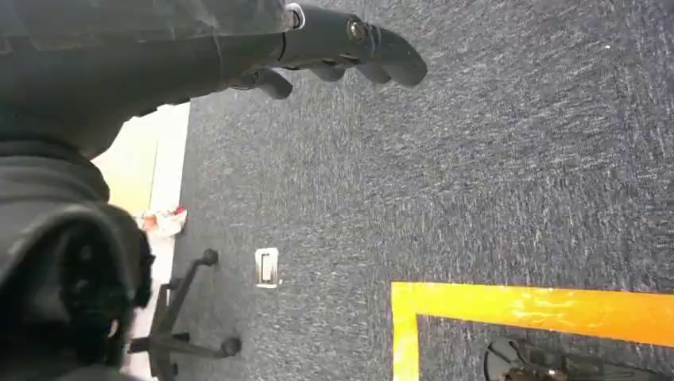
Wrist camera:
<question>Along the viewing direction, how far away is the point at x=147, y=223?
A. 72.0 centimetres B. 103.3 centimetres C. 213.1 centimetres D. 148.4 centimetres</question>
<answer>D</answer>
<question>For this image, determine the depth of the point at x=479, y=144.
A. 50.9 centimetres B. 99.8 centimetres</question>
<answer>A</answer>
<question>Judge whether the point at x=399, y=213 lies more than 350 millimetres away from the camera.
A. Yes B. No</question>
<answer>A</answer>
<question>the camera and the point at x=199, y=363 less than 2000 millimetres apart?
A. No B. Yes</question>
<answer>B</answer>
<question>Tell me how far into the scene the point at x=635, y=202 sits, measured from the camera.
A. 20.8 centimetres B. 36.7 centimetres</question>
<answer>B</answer>
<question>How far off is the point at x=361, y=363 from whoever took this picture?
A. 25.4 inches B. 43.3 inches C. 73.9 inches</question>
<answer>A</answer>
